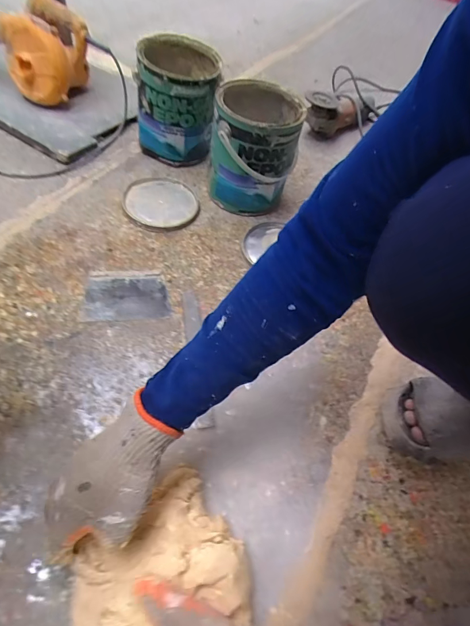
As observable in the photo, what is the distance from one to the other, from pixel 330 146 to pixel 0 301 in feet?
3.108

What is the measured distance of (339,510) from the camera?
1.522 ft

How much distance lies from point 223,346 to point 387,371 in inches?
15.05

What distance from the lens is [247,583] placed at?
0.370 m

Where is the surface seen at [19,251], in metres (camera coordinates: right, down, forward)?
(-0.387, -0.111, 0.645)

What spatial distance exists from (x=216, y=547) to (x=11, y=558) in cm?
22.4

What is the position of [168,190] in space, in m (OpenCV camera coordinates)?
(-0.146, -0.266, 0.783)

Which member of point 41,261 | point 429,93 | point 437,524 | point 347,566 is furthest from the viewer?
point 41,261

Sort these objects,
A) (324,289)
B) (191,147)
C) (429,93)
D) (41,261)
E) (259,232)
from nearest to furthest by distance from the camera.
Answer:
(429,93)
(324,289)
(41,261)
(259,232)
(191,147)

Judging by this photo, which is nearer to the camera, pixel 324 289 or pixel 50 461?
pixel 324 289

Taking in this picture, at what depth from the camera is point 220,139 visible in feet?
2.195

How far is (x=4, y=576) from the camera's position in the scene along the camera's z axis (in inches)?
15.01

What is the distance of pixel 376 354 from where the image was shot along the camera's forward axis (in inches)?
24.24

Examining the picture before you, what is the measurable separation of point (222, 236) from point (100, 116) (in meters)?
0.543

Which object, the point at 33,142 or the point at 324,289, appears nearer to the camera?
the point at 324,289

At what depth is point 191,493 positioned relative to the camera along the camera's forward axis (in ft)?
1.351

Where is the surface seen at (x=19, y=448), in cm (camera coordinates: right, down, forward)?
(-27.2, 17.1, 45.5)

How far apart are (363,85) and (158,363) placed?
4.526ft

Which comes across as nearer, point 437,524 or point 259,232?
point 437,524

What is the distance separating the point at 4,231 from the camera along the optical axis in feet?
2.193

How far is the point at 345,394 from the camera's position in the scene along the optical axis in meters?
0.560

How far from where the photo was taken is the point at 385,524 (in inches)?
18.27

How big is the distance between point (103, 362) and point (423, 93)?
1.586 feet
